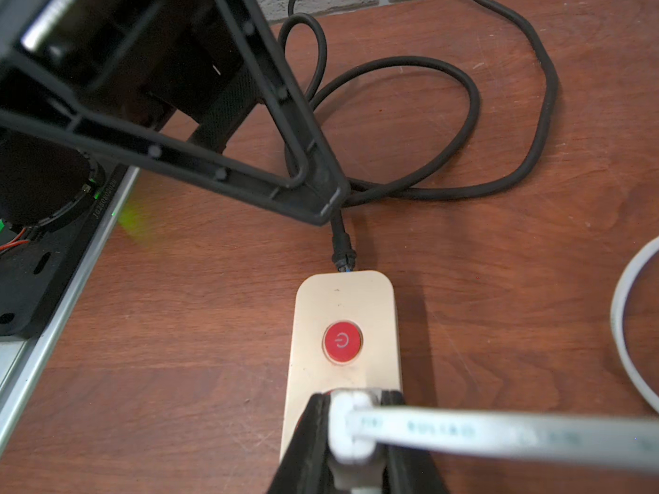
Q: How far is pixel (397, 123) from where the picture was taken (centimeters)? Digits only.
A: 22.7
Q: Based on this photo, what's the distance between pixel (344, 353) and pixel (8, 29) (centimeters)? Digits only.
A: 12.4
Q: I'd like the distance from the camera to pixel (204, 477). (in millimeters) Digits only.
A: 151
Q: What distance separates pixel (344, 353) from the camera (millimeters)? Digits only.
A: 129
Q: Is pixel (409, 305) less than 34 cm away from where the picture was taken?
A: yes
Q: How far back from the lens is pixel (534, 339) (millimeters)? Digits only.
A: 140
